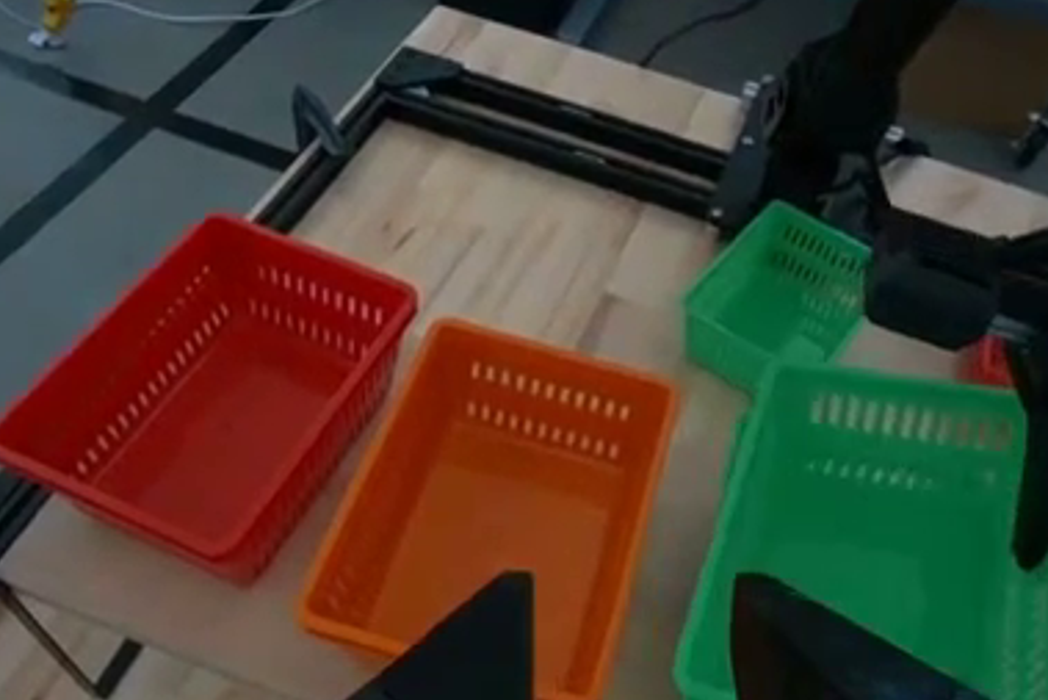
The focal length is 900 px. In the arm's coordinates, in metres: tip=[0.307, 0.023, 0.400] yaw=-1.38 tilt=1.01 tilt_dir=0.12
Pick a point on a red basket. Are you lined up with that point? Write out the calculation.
Red basket: at (200, 410)
Where the gripper would land if it went straight down: below the image
Error right in the image ≈ -0.155 m
Error up in the image ≈ 0.222 m
Image right, in the arm's axes = (cos(yaw), sin(yaw)) = (cos(-1.38), sin(-1.38)) = (0.190, -0.982)
Image up, in the arm's axes = (-sin(yaw), cos(yaw)) = (0.982, 0.190)
Move = error right × image right + error up × image up = -0.155 × (0.190, -0.982) + 0.222 × (0.982, 0.190) = (0.189, 0.194) m
Goal = tip + move = (0.307, 0.023) + (0.189, 0.194) = (0.496, 0.217) m
Length of the move = √(0.189² + 0.194²) = 0.271 m
Lined up (within 0.02 m)? 0.271 ≥ 0.02, so no
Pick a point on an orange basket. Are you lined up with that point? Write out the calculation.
Orange basket: at (512, 466)
Where the gripper would land if it went straight down: below the image
Error right in the image ≈ -0.008 m
Error up in the image ≈ 0.201 m
Image right, in the arm's axes = (cos(yaw), sin(yaw)) = (cos(-1.38), sin(-1.38)) = (0.190, -0.982)
Image up, in the arm's axes = (-sin(yaw), cos(yaw)) = (0.982, 0.190)
Move = error right × image right + error up × image up = -0.008 × (0.190, -0.982) + 0.201 × (0.982, 0.190) = (0.196, 0.046) m
Goal = tip + move = (0.307, 0.023) + (0.196, 0.046) = (0.503, 0.069) m
Length of the move = √(0.196² + 0.046²) = 0.201 m
Lined up (within 0.02 m)? 0.201 ≥ 0.02, so no
